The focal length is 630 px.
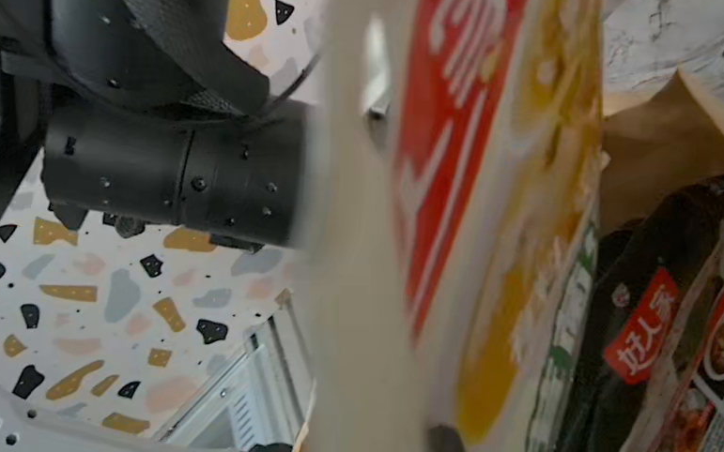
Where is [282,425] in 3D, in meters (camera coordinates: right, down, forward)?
(-0.082, 0.192, 0.735)

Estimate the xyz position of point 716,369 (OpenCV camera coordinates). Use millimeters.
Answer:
(135, 50, 242)

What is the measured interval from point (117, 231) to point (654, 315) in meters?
0.59

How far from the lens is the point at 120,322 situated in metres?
0.78

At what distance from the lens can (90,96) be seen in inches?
8.17

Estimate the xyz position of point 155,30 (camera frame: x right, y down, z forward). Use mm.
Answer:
(-59, -53, 180)

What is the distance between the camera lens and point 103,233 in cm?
71.5

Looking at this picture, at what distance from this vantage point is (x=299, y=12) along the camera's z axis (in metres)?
0.66

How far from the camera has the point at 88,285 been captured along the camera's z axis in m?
0.74

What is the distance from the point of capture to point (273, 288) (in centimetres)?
82.3

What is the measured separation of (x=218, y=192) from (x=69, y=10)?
0.08 meters

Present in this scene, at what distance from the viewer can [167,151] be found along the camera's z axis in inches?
9.00

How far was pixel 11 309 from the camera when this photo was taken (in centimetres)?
72.6

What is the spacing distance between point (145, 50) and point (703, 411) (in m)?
0.23

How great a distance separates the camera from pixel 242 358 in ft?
2.75
